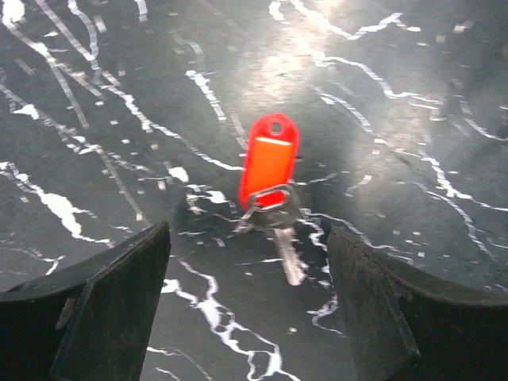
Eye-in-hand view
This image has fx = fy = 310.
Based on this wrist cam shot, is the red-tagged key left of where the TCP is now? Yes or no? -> no
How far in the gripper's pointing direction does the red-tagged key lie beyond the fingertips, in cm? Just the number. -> 3
